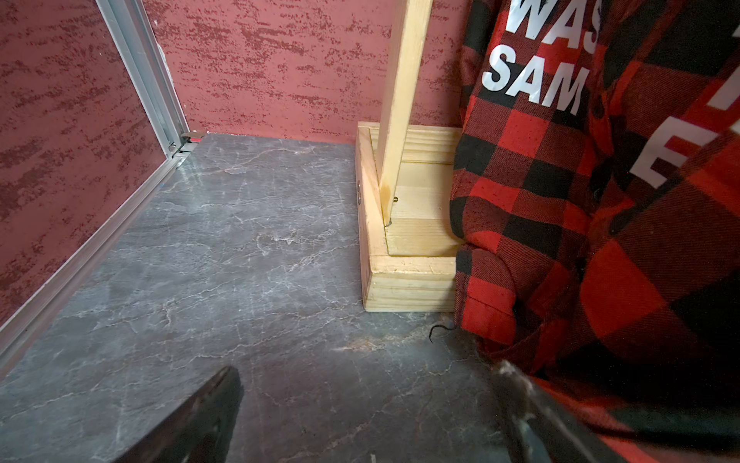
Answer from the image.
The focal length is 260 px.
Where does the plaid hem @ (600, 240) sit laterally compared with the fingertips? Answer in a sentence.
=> Taken left-right from the claw, the plaid hem @ (600, 240) is located 138 mm right.
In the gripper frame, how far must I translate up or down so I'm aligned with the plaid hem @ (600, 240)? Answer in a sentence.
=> The up/down move of the end effector in its own frame that lines it up with the plaid hem @ (600, 240) is 14 mm up.
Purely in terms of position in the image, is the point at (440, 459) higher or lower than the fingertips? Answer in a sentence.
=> In the image, the point at (440, 459) appears lower than the fingertips.
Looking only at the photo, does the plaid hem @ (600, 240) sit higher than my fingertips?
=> Yes.
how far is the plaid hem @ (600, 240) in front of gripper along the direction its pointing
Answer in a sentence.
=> Counting only the direction the gripper points, the plaid hem @ (600, 240) is ahead of the jaw tips by 71 mm.
